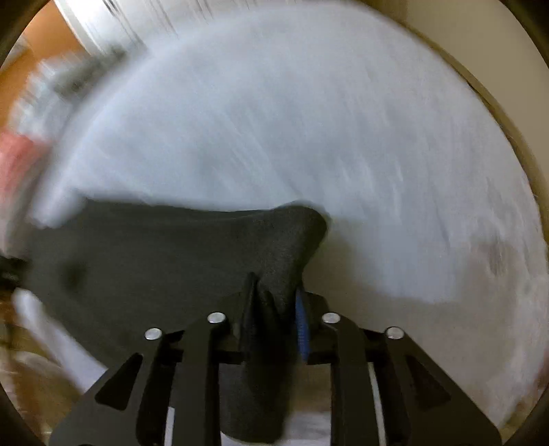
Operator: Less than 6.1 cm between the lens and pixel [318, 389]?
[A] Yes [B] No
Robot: [B]
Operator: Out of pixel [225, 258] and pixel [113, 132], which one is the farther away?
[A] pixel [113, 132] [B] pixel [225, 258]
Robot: [A]
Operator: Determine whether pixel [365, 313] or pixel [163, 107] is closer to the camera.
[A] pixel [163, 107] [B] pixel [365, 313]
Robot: [B]
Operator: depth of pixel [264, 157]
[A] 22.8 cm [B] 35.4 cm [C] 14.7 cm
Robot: [A]
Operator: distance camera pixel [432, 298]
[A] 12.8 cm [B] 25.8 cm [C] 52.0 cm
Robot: [A]
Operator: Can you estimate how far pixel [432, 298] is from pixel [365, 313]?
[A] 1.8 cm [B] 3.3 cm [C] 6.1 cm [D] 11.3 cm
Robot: [C]
